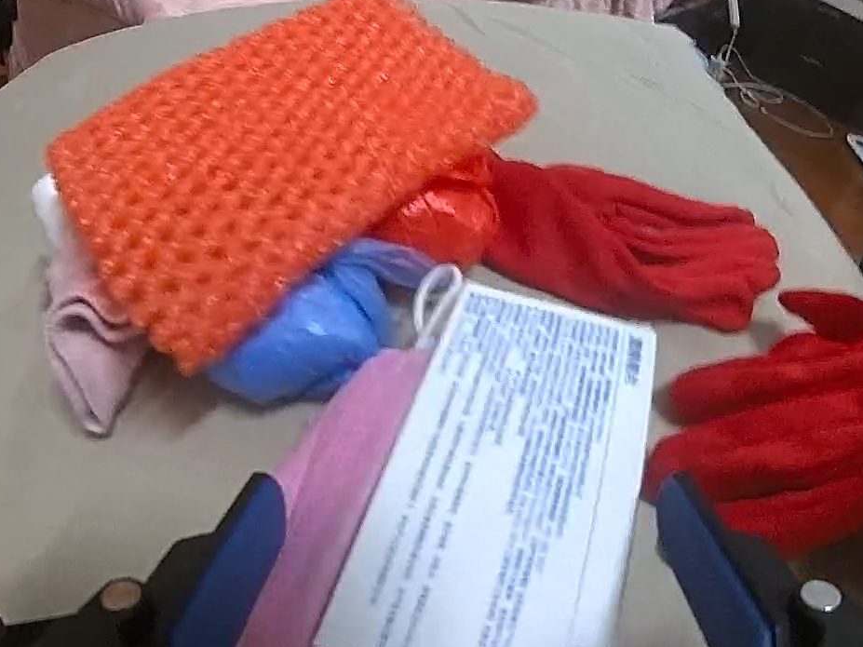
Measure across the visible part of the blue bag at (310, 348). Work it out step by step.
Real span ≈ 6.5 cm
Edge pixels: (249, 402), (419, 254)
Span in pixels = √((419 - 249)² + (402 - 254)²) = 225 px
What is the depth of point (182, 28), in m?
0.365
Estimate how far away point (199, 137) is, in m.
0.140
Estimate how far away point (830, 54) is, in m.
1.411
